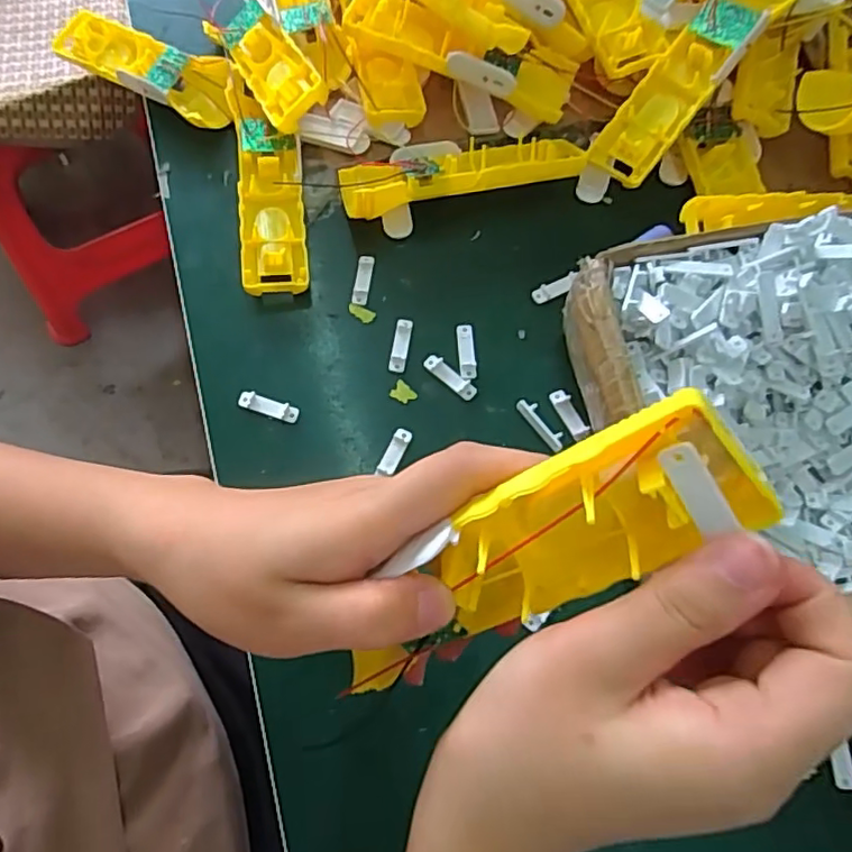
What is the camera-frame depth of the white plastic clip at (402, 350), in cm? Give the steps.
Edge pixels: (406, 319), (395, 373)
Real span parallel to the image plane ≈ 3.5 cm
Span in pixels = √((406 - 395)² + (373 - 319)²) = 55 px
Focal length ≈ 660 px
Distance = focal length × real span / span in pixels = 660 × 3.5 / 55 = 42.0 cm
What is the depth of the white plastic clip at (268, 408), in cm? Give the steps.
Edge pixels: (238, 397), (299, 417)
Real span parallel to the image plane ≈ 3.9 cm
Span in pixels = √((299 - 238)² + (417 - 397)²) = 64 px
Distance = focal length × real span / span in pixels = 660 × 3.9 / 64 = 40.2 cm
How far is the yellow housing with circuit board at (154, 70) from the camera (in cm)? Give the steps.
Edge pixels: (58, 31), (233, 121)
Real span parallel to the image plane ≈ 14.6 cm
Span in pixels = √((233 - 58)² + (121 - 31)²) = 197 px
Distance = focal length × real span / span in pixels = 660 × 14.6 / 197 = 48.9 cm
